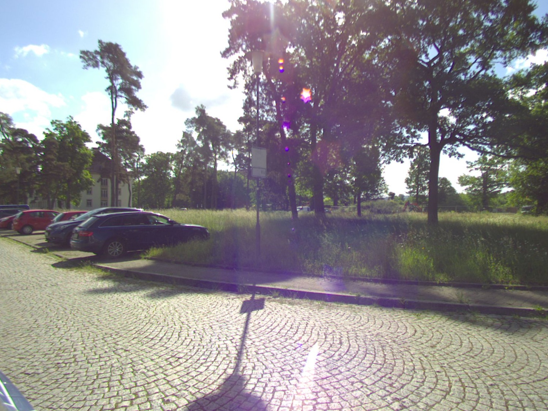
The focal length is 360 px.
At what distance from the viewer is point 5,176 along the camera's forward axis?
73.2 meters

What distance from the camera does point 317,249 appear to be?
29.4 feet

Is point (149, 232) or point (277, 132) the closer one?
point (149, 232)

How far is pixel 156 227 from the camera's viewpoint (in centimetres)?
1258

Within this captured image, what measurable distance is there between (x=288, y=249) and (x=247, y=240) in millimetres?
1816

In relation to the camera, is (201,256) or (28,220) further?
(28,220)

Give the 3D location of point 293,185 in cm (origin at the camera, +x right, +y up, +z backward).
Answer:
(186, 181, -3333)

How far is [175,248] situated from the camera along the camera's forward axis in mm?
11622

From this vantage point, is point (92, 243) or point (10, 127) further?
point (10, 127)

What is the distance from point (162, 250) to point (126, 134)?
63511mm

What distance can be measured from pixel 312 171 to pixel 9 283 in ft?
98.9

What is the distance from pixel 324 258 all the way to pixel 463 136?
18.1 metres

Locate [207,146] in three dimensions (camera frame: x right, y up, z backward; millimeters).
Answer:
(-12381, 10766, -68222)

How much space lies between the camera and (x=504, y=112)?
53.8 ft

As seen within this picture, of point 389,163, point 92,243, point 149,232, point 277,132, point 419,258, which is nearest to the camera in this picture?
point 419,258

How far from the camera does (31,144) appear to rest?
6065 cm

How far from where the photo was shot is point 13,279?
8.29 m

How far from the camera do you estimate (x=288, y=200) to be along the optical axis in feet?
124

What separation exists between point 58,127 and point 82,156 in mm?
6856

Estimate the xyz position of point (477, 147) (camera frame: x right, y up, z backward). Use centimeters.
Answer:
(1474, 409, -2569)

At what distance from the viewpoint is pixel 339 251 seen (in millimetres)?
8497

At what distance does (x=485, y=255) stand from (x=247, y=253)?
18.3 feet

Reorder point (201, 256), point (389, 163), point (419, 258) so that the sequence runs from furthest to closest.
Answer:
point (389, 163) > point (201, 256) > point (419, 258)
